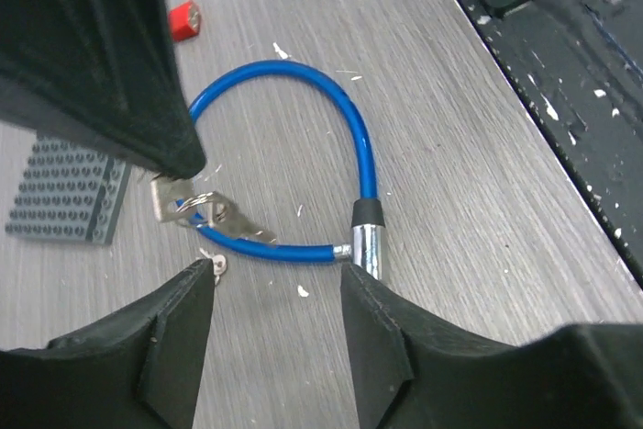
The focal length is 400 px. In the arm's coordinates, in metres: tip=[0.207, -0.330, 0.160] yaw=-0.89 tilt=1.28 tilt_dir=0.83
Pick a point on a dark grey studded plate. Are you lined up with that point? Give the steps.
Dark grey studded plate: pixel (68, 199)
Spot straight below the gripper: (371, 317)
Gap right in the picture ≈ -0.294 m
Gap up in the picture ≈ 0.130 m
Picture right, in the arm's axes = (cos(yaw), sin(yaw)) = (cos(-0.89), sin(-0.89)) = (0.629, -0.777)
Picture up, in the arm's axes = (-sin(yaw), cos(yaw)) = (0.777, 0.629)
Move = gap right × picture right + gap up × picture up = -0.294 × (0.629, -0.777) + 0.130 × (0.777, 0.629) = (-0.084, 0.310) m
Target = tip + move = (0.207, -0.330) + (-0.084, 0.310) = (0.123, -0.020) m
Distance to move = √((-0.084)² + 0.310²) = 0.321 m
Lined up (within 0.02 m)? 0.321 ≥ 0.02, so no
